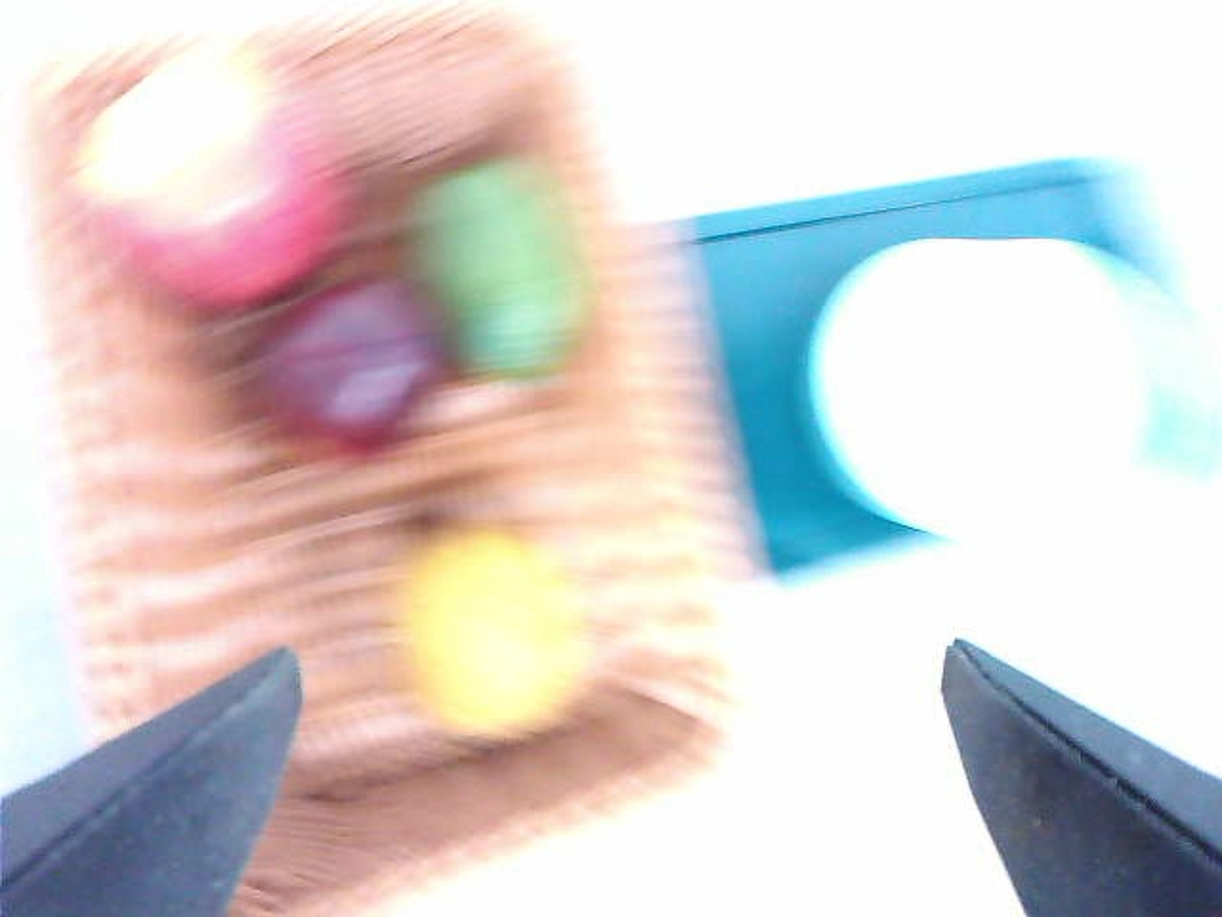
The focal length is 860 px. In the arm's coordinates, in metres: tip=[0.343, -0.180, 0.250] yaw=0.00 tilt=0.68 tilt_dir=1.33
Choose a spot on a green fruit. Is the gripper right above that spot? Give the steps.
Green fruit: pixel (499, 256)
Spot straight below the gripper: (533, 703)
Error right in the image ~ -0.017 m
Error up in the image ~ 0.152 m
Image right, in the arm's axes = (cos(yaw), sin(yaw)) = (cos(0.00), sin(0.00)) = (1.000, 0.000)
Image up, in the arm's axes = (-sin(yaw), cos(yaw)) = (0.000, 1.000)
Move = error right * image right + error up * image up = -0.017 * (1.000, 0.000) + 0.152 * (0.000, 1.000) = (-0.017, 0.152) m
Goal = tip + move = (0.343, -0.180) + (-0.017, 0.152) = (0.326, -0.028) m
Distance to move = sqrt((-0.017)**2 + 0.152**2) = 0.153 m
Lined up (within 0.02 m)? 0.153 >= 0.02, so no
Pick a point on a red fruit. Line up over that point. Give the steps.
Red fruit: pixel (354, 352)
Spot straight below the gripper: (533, 703)
Error right in the image ~ -0.063 m
Error up in the image ~ 0.111 m
Image right, in the arm's axes = (cos(yaw), sin(yaw)) = (cos(0.00), sin(0.00)) = (1.000, 0.000)
Image up, in the arm's axes = (-sin(yaw), cos(yaw)) = (0.000, 1.000)
Move = error right * image right + error up * image up = -0.063 * (1.000, 0.000) + 0.111 * (0.000, 1.000) = (-0.063, 0.111) m
Goal = tip + move = (0.343, -0.180) + (-0.063, 0.111) = (0.280, -0.069) m
Distance to move = sqrt((-0.063)**2 + 0.111**2) = 0.128 m
Already lined up (within 0.02 m)? 0.128 >= 0.02, so no
